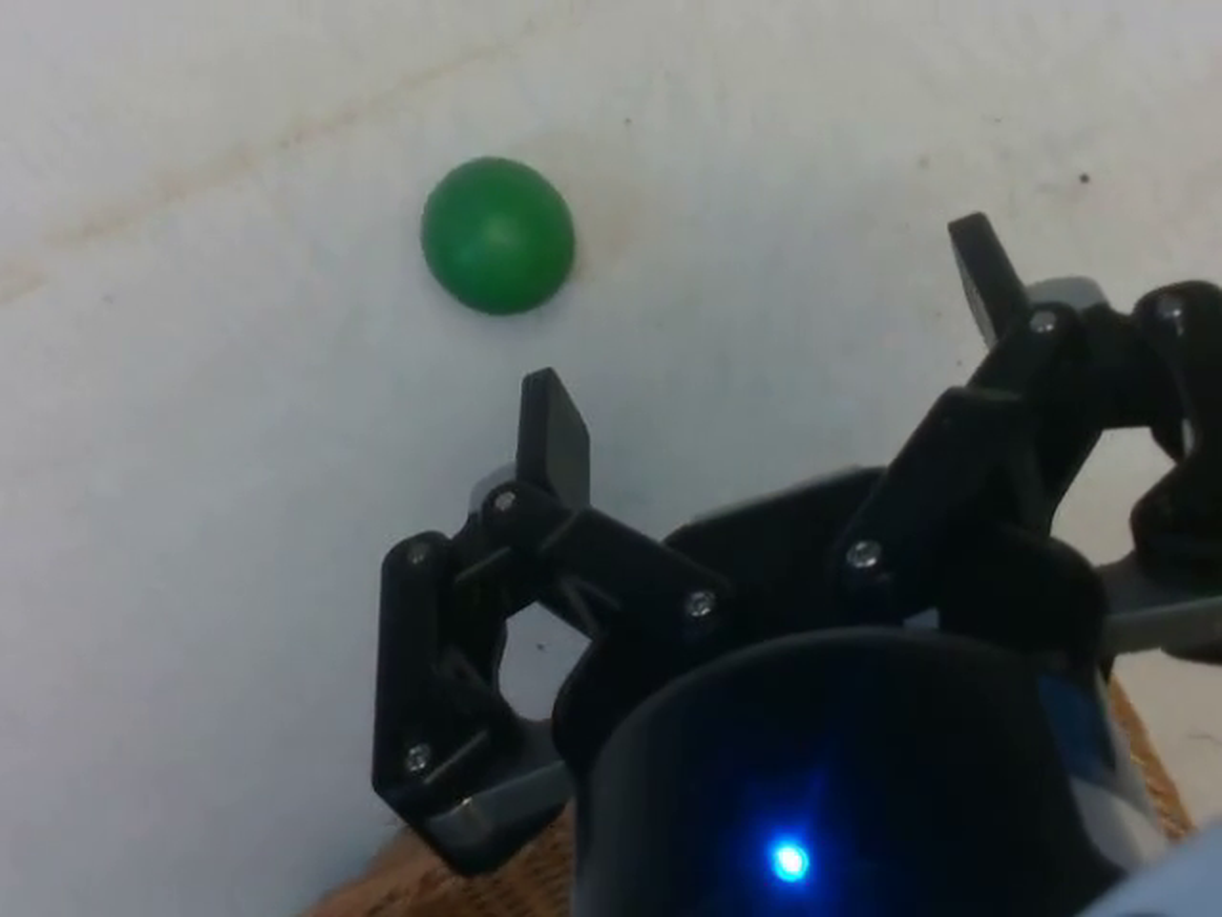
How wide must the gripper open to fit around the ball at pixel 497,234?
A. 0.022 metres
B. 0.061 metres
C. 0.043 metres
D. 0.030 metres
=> C. 0.043 metres
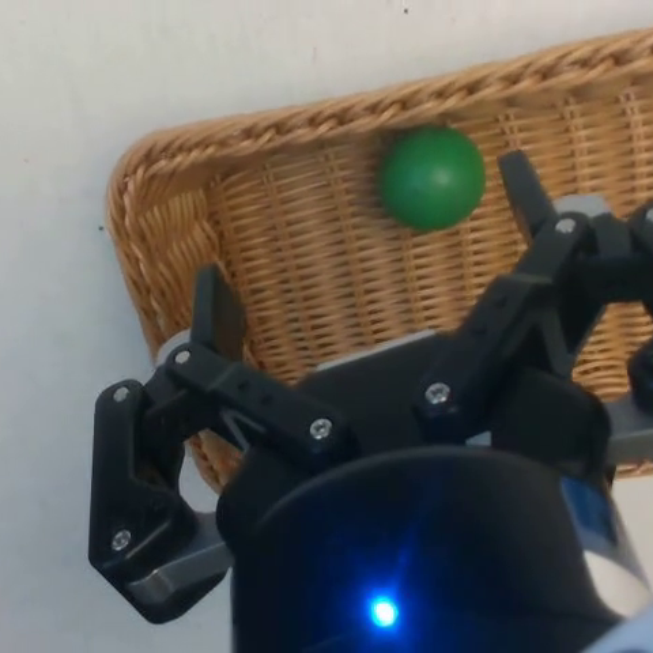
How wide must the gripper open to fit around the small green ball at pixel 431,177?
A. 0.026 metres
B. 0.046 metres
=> B. 0.046 metres
